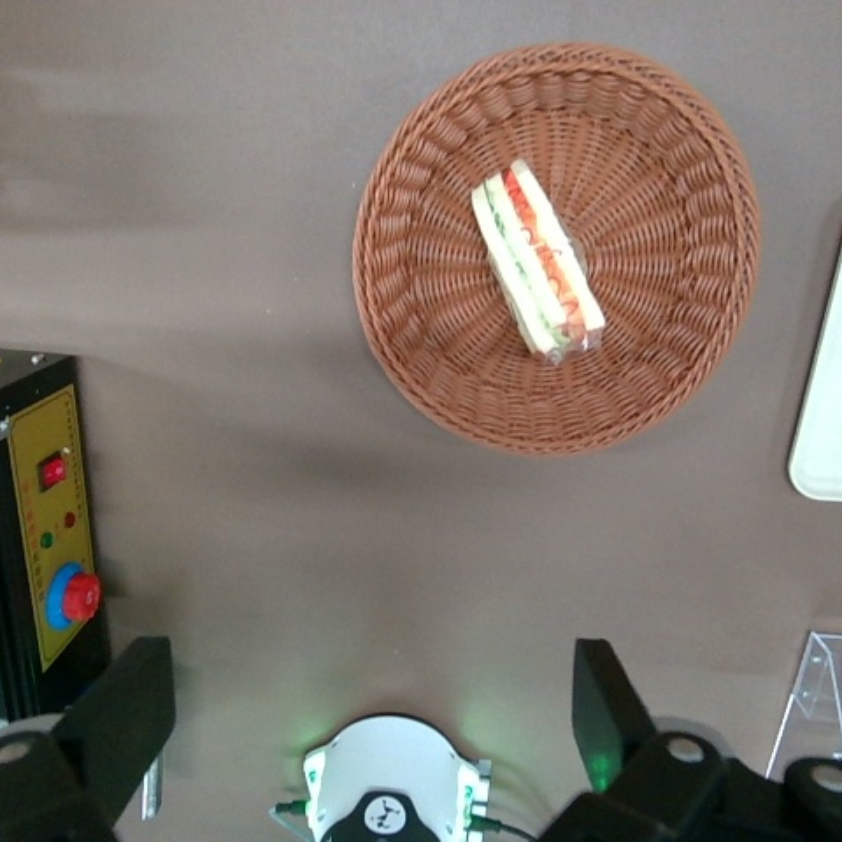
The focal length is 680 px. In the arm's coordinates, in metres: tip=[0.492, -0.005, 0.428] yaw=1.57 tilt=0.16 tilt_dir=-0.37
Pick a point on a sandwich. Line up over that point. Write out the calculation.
Sandwich: pixel (539, 262)
Where the gripper would land: (440, 335)
Offset right in the image ≈ 0.070 m
Offset up in the image ≈ 0.065 m
Image right, in the arm's axes = (cos(yaw), sin(yaw)) = (cos(1.57), sin(1.57)) = (0.001, 1.000)
Image up, in the arm's axes = (-sin(yaw), cos(yaw)) = (-1.000, 0.001)
Move = offset right × image right + offset up × image up = 0.070 × (0.001, 1.000) + 0.065 × (-1.000, 0.001) = (-0.065, 0.070) m
Target = tip + move = (0.492, -0.005) + (-0.065, 0.070) = (0.427, 0.065) m
Distance to move = √((-0.065)² + 0.070²) = 0.096 m
Lined up already (within 0.02 m)? 0.096 ≥ 0.02, so no
